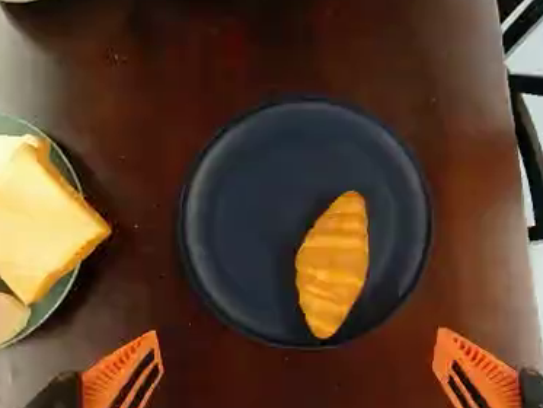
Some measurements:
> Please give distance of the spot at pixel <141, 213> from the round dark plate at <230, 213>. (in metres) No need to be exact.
They're about 0.10 m apart.
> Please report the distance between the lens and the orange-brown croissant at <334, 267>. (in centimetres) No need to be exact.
Maybe 31 cm.
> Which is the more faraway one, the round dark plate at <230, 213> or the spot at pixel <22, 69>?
That would be the spot at pixel <22, 69>.
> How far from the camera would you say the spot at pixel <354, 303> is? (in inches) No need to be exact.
The camera is 13 in from the spot at pixel <354, 303>.
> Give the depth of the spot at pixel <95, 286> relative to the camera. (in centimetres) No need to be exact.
Roughly 38 cm from the viewpoint.
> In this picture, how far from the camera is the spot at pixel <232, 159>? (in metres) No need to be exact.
It's roughly 0.38 m from the lens.
